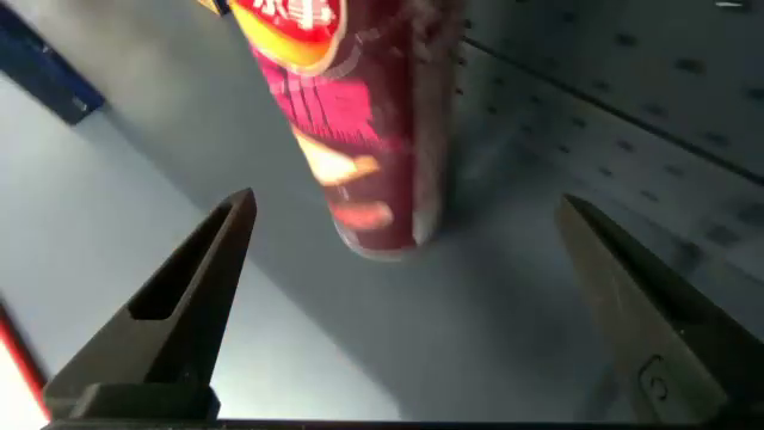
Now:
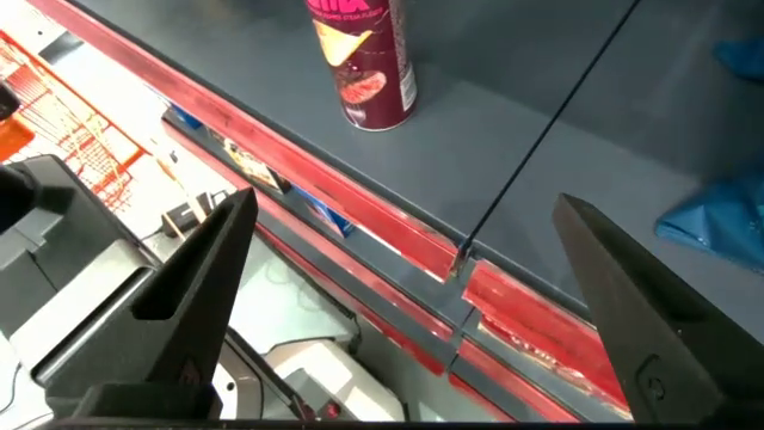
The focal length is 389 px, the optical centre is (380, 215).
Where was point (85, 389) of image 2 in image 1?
on the gripper
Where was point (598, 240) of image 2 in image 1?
on the gripper
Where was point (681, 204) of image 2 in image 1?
out of view
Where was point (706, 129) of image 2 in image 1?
out of view
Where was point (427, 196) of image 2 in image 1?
out of view
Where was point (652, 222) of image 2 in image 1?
out of view
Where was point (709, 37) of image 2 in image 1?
out of view
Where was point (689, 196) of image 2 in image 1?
out of view
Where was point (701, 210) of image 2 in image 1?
out of view
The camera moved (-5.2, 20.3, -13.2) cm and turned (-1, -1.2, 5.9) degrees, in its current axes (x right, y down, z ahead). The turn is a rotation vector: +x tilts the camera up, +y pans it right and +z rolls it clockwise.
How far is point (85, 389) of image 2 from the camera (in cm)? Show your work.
Match in image 1: it moves with the camera, so can't triangulate
Estimated depth ≈ 6.2 cm
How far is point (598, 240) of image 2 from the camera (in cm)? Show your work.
Match in image 1: it moves with the camera, so can't triangulate
Estimated depth ≈ 9.8 cm
